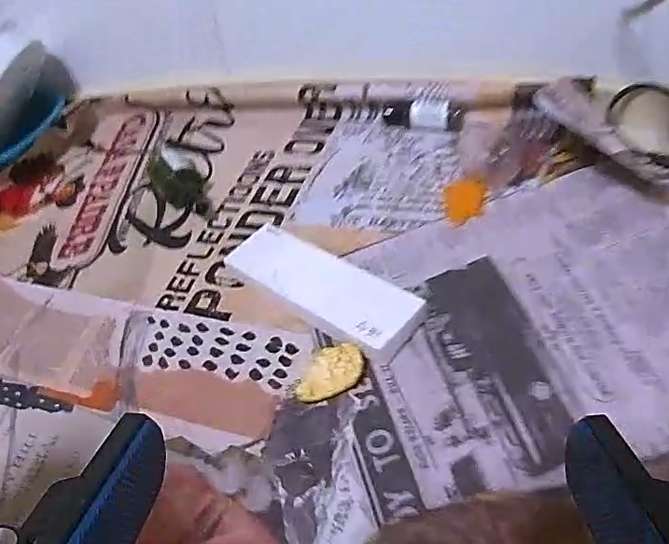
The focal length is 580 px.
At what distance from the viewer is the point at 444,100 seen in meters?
0.52

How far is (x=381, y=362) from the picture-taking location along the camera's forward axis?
0.36 m

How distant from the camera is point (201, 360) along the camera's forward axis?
1.258ft

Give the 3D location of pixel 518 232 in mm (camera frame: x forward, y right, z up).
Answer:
(415, 138, 30)

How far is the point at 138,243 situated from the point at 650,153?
44.6 centimetres

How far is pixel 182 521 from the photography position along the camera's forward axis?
0.30m

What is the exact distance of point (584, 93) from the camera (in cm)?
44.2

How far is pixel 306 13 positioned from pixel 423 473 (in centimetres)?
43.2

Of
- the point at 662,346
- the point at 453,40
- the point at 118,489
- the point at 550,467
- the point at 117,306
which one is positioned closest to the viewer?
the point at 118,489

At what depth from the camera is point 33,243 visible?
0.52 meters

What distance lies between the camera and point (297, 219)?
470mm

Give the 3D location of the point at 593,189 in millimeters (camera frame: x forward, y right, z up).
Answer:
(435, 213, 68)

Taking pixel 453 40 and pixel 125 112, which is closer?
pixel 453 40

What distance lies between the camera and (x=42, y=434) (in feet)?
1.18

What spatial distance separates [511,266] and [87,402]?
31.7cm

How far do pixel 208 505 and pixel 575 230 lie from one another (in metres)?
0.32

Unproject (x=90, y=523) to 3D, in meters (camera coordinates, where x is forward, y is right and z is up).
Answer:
(0.078, -0.038, -0.039)

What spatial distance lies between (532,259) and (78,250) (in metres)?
0.39

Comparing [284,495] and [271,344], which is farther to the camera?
[271,344]

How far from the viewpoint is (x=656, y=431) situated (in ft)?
0.94

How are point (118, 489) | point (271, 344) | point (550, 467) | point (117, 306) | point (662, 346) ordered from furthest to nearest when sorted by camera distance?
point (117, 306), point (271, 344), point (662, 346), point (550, 467), point (118, 489)

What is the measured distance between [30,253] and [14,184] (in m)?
0.15

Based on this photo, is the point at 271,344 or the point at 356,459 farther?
the point at 271,344
